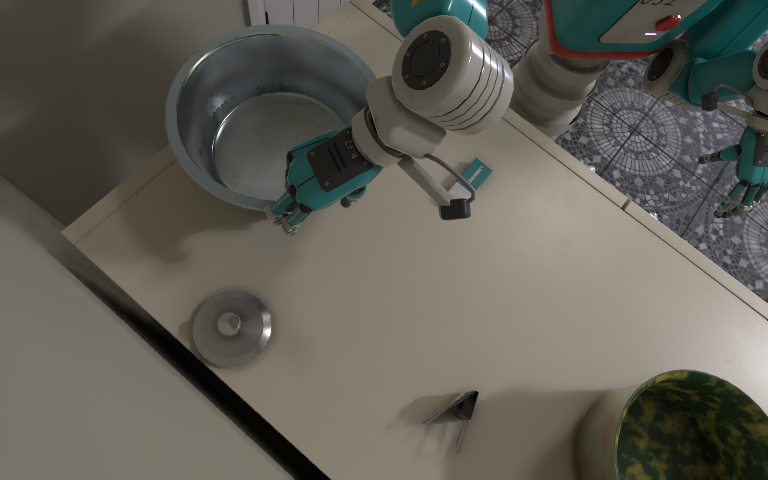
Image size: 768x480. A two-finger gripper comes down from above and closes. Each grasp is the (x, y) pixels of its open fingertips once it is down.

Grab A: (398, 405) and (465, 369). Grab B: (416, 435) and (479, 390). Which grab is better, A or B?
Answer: B

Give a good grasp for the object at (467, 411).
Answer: [[437, 395], [462, 435]]

